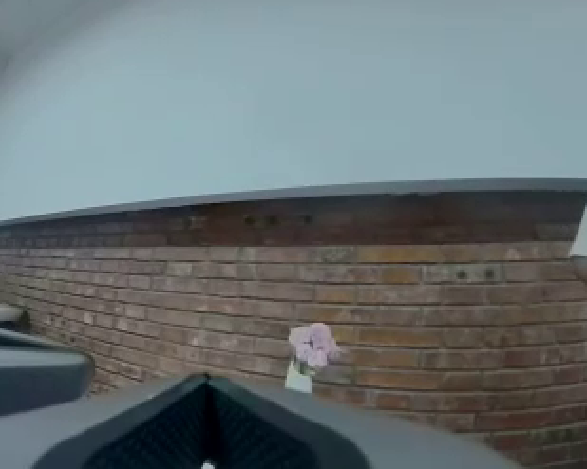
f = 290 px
Looking at this photo, what's the depth of pixel (173, 145) in cm? Answer in JSON. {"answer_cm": 88.0}
Can you estimate how far pixel (183, 48) is from pixel (94, 194) in cm? Answer in JSON. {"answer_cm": 69.4}
how far pixel (126, 122) from pixel (143, 262)
Measure in cm. Answer in JSON. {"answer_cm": 56.7}
Report the depth value at pixel (183, 48). Measure in cm. Answer in JSON. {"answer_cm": 97.6}
What's the depth to pixel (126, 122) in cm? Answer in JSON. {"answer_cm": 95.3}
How far does the camera sit from pixel (209, 105) in cm? Answer in JSON. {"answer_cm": 88.3}
Give me the depth of pixel (94, 194). Measure in cm. Answer in JSON. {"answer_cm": 91.5}
Please tell me the depth of pixel (143, 262) as seen from the camera. Measure in cm. Answer in JSON. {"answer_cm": 96.5}
